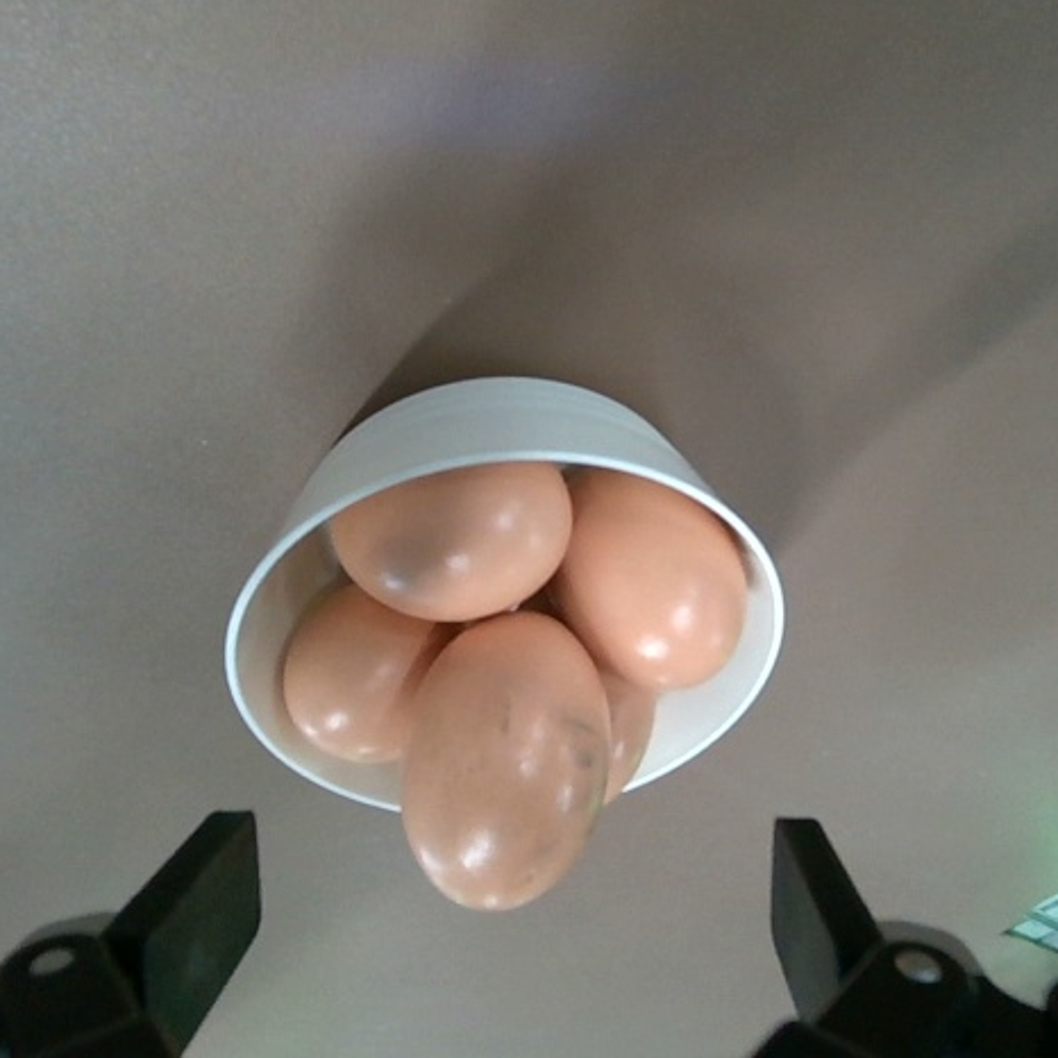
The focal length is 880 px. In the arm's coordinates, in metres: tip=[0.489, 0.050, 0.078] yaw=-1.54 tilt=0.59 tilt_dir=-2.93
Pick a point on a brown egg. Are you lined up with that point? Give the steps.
Brown egg: pixel (507, 763)
Going straight down, the gripper lands at: (521, 827)
Gap right in the image ≈ -0.001 m
Gap up in the image ≈ 0.007 m
Image right, in the arm's axes = (cos(yaw), sin(yaw)) = (cos(-1.54), sin(-1.54)) = (0.031, -1.000)
Image up, in the arm's axes = (-sin(yaw), cos(yaw)) = (1.000, 0.031)
Move = gap right × image right + gap up × image up = -0.001 × (0.031, -1.000) + 0.007 × (1.000, 0.031) = (0.007, 0.001) m
New position = tip + move = (0.489, 0.050) + (0.007, 0.001) = (0.496, 0.051) m
Length of the move = √(0.007² + 0.001²) = 0.007 m
Lined up (within 0.02 m)? 0.007 < 0.02, so yes
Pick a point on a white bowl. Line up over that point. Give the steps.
White bowl: pixel (491, 421)
Going straight down, the gripper lands at: (521, 827)
Gap right in the image ≈ 0.002 m
Gap up in the image ≈ 0.056 m
Image right, in the arm's axes = (cos(yaw), sin(yaw)) = (cos(-1.54), sin(-1.54)) = (0.031, -1.000)
Image up, in the arm's axes = (-sin(yaw), cos(yaw)) = (1.000, 0.031)
Move = gap right × image right + gap up × image up = 0.002 × (0.031, -1.000) + 0.056 × (1.000, 0.031) = (0.056, 0.000) m
New position = tip + move = (0.489, 0.050) + (0.056, 0.000) = (0.545, 0.050) m
Length of the move = √(0.056² + 0.000²) = 0.056 m
Lined up to begin with (within 0.02 m)? 0.056 ≥ 0.02, so no
